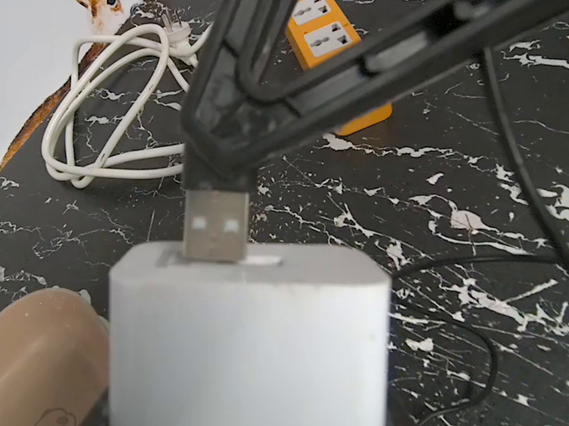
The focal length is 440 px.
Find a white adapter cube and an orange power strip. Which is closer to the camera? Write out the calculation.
White adapter cube: at (247, 376), depth ≈ 7.0 cm
Orange power strip: at (320, 28), depth ≈ 39.3 cm
Compare the depths: 7.0 < 39.3
Closer to the camera: white adapter cube
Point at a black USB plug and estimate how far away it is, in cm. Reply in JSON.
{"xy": [216, 229], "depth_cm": 7.7}
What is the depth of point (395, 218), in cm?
30.1
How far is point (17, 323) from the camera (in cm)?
26.3
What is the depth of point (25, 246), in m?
0.400
